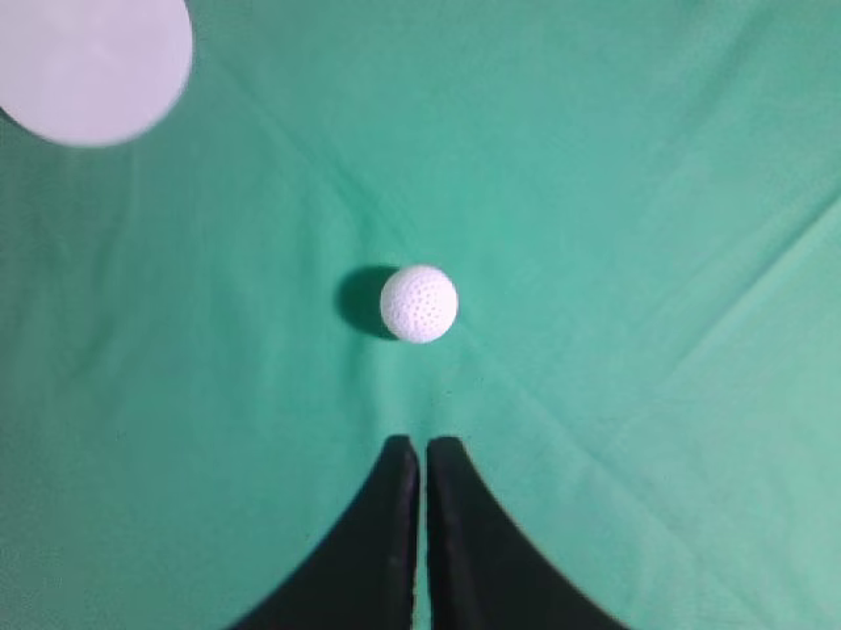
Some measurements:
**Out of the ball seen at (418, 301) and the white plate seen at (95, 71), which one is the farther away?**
The white plate

